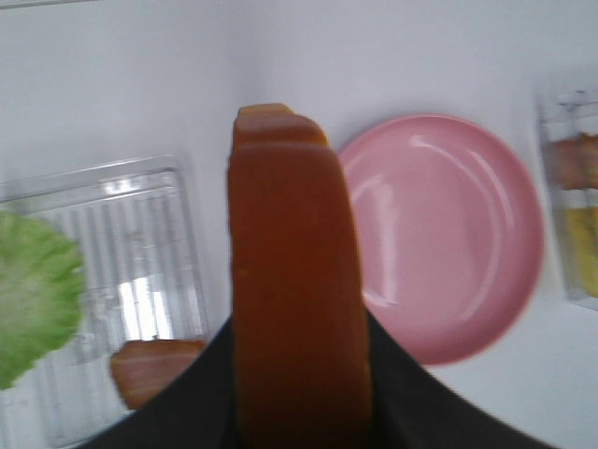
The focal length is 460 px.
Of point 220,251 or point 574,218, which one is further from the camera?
point 574,218

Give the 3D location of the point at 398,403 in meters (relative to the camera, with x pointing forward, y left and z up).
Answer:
(0.070, -0.015, -0.030)

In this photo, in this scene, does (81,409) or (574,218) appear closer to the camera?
(81,409)

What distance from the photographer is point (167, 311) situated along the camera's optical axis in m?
0.360

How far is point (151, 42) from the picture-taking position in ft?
1.229

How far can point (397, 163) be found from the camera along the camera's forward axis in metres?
0.400

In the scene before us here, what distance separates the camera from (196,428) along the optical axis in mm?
63

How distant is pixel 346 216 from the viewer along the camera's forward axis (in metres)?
0.072

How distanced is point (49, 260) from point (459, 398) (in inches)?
13.06

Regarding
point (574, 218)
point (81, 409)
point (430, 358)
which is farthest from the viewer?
point (574, 218)

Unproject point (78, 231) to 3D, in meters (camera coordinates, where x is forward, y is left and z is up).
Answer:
(0.353, 0.167, -0.021)

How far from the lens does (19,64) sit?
0.354 metres

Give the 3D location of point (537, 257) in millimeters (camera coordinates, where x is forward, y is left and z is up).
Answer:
(395, -204, -45)

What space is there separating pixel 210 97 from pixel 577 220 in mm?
332

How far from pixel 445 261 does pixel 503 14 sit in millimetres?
238

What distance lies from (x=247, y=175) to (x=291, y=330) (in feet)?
0.080

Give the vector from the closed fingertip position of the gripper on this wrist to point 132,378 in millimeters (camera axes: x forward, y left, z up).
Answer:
(221, 121, -96)

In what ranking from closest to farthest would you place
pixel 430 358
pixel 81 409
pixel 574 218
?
1. pixel 81 409
2. pixel 430 358
3. pixel 574 218

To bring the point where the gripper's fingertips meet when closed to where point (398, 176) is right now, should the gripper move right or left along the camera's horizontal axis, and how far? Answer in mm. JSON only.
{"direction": "right", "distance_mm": 88}

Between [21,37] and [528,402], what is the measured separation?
52.0 cm

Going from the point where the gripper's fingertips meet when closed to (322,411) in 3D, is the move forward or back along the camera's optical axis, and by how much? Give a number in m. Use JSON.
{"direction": "back", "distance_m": 0.056}

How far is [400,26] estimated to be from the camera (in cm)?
41.4

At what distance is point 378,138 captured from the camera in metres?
0.385

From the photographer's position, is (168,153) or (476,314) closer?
(168,153)

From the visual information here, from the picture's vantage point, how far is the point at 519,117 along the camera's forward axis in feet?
1.414

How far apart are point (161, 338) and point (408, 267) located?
211 millimetres

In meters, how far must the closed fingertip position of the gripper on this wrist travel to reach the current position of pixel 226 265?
0.258
